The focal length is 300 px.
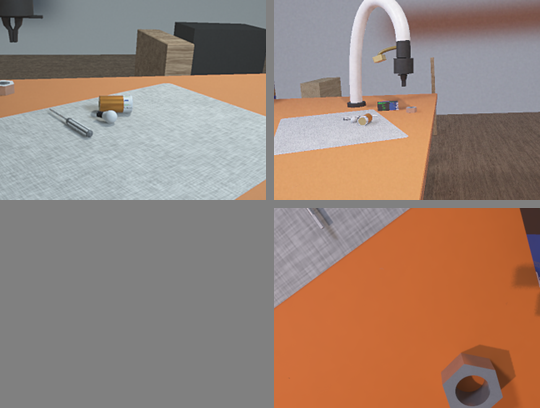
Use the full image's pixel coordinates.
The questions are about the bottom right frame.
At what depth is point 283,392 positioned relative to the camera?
0.242m

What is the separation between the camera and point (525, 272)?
0.208 m

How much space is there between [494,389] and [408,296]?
0.298 ft

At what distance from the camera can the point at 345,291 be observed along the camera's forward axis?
21.8cm

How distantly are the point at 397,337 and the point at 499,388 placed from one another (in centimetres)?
8.3

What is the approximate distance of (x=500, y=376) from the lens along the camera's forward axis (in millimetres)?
228

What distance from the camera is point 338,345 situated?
0.752ft

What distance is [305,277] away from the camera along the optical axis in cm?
21.7

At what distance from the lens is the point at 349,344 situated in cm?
22.8

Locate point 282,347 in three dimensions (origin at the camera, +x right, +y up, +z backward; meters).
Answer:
(-0.098, -0.031, -0.232)

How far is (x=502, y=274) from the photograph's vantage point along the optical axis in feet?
0.685

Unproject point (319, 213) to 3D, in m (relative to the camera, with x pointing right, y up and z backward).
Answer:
(-0.059, 0.064, -0.206)

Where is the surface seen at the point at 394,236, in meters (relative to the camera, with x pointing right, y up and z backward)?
(-0.009, 0.049, -0.207)

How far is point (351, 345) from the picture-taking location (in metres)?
0.229
